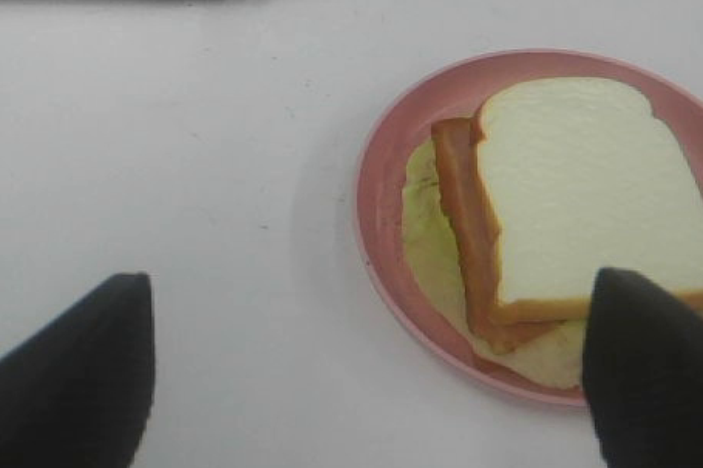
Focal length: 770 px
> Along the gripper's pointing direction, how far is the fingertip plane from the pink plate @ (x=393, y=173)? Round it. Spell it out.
eleven inches
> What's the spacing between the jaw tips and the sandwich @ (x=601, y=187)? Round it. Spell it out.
eleven inches
